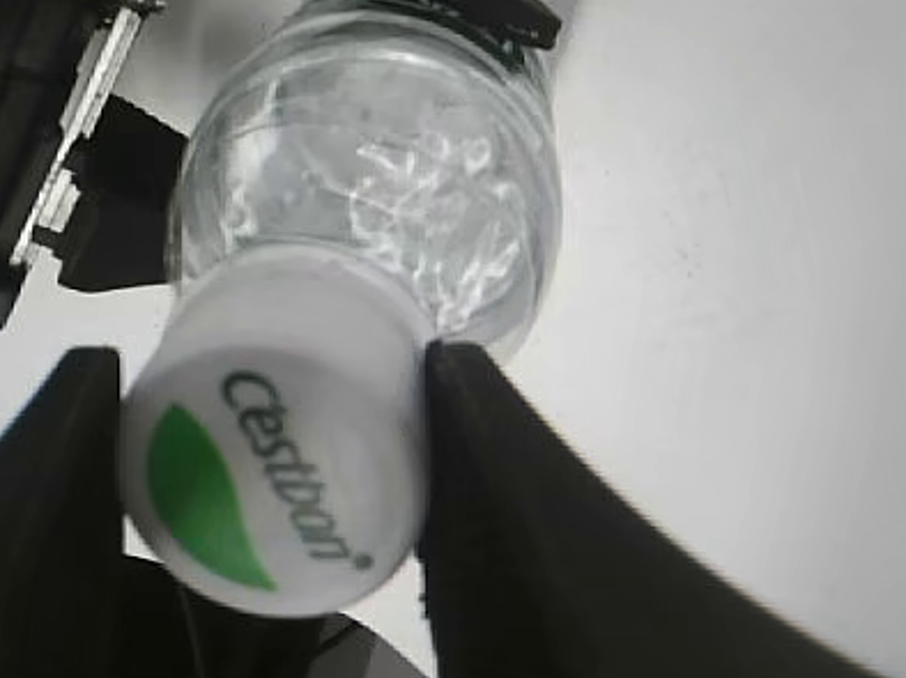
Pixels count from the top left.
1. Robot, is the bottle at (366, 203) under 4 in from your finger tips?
Yes
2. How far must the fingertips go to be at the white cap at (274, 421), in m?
0.020 m
